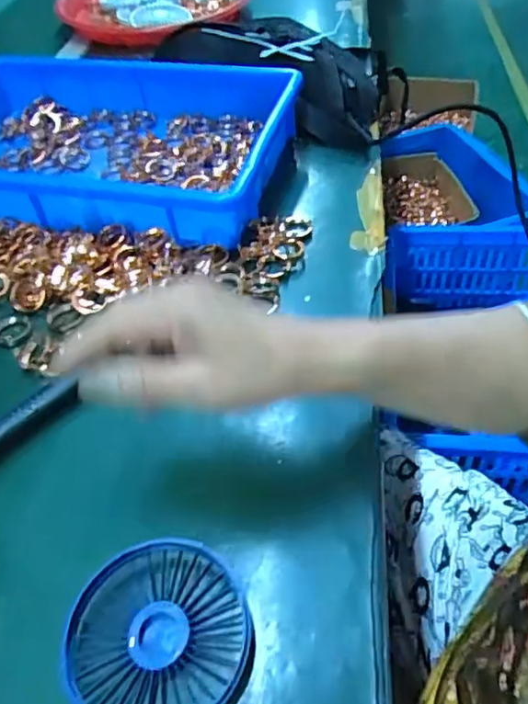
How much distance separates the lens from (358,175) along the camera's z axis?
1.845ft

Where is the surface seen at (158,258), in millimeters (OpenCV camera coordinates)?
(-82, -74, 462)

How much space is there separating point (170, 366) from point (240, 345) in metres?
0.04

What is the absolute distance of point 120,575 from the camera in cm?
31.7

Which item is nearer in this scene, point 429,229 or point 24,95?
point 24,95

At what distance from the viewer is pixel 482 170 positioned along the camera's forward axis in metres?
1.31

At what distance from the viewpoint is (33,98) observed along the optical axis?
25.12 inches

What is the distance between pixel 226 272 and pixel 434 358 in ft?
0.63

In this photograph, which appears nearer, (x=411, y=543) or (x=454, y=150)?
(x=411, y=543)

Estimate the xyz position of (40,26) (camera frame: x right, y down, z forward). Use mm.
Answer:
(-310, -455, 819)

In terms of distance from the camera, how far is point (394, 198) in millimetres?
1344

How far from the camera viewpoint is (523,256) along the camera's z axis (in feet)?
3.40

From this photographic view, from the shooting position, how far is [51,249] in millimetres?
476

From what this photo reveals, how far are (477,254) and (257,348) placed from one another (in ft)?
2.88

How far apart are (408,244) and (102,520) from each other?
2.694 ft

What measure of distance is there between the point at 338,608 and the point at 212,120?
50.1cm

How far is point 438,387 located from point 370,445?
66mm

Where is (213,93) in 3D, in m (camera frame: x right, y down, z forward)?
(-0.052, -0.273, 0.612)

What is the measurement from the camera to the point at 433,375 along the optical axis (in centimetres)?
32.8

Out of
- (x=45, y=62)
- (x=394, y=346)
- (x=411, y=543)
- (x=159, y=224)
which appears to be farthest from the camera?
(x=45, y=62)

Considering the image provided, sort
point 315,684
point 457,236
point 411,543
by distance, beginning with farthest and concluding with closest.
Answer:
point 457,236 > point 411,543 > point 315,684

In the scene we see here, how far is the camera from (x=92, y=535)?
0.35m

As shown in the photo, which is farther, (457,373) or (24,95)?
(24,95)
